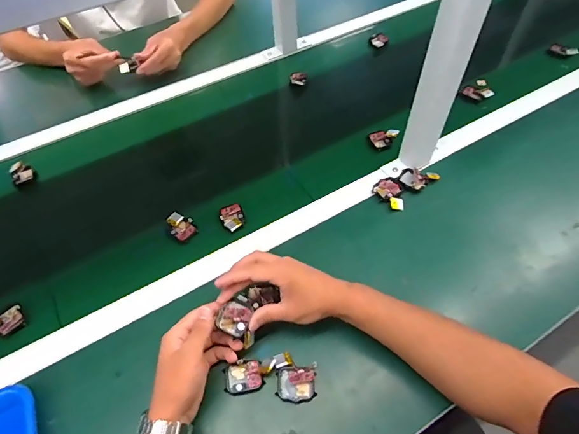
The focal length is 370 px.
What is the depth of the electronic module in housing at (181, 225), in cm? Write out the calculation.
Opposite edges: (171, 214), (191, 237)
Physical size ≈ 5.0 cm
Size in the image = √((191 − 171)² + (237 − 214)²) = 30 px
Distance = focal length × physical size ÷ size in the image = 370 × 5.0 ÷ 30 = 61.7 cm
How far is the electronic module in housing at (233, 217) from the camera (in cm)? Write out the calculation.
Opposite edges: (224, 206), (236, 230)
Physical size ≈ 4.3 cm
Size in the image = √((236 − 224)² + (230 − 206)²) = 27 px
Distance = focal length × physical size ÷ size in the image = 370 × 4.3 ÷ 27 = 58.9 cm
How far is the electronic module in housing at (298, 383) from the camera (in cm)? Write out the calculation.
Opposite edges: (295, 365), (295, 403)
Physical size ≈ 4.7 cm
Size in the image = 403 − 365 = 38 px
Distance = focal length × physical size ÷ size in the image = 370 × 4.7 ÷ 38 = 45.8 cm
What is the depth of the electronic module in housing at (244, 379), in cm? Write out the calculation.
Opposite edges: (225, 377), (262, 377)
Physical size ≈ 4.6 cm
Size in the image = 262 − 225 = 37 px
Distance = focal length × physical size ÷ size in the image = 370 × 4.6 ÷ 37 = 46.0 cm
